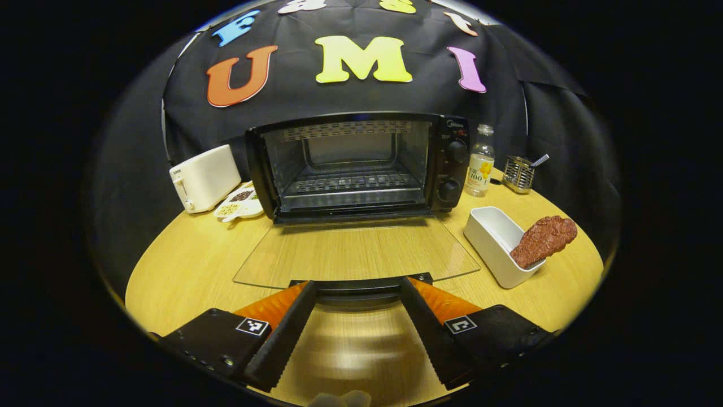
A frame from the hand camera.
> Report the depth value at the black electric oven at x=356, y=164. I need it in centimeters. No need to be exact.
Estimated at 44 cm.
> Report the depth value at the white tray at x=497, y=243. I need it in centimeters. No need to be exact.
Estimated at 17 cm.
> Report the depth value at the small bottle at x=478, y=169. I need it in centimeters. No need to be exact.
Estimated at 31 cm.
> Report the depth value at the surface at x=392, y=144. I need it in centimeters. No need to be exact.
Estimated at 43 cm.
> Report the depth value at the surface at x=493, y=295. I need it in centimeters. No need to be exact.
Estimated at 15 cm.
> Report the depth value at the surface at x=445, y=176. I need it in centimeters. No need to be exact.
Estimated at 24 cm.
